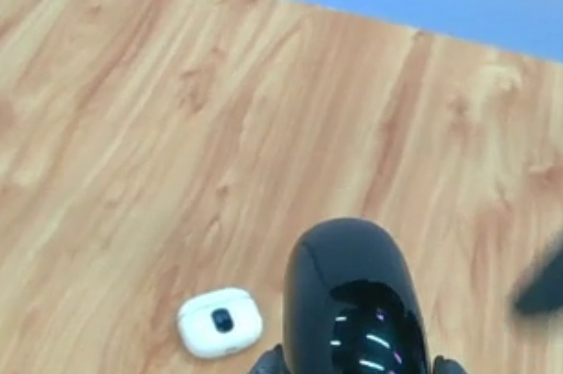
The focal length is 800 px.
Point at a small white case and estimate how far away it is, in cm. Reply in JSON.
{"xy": [213, 338], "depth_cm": 51.7}
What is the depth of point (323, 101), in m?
0.696
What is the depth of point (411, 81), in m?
0.726
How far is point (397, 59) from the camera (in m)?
0.744
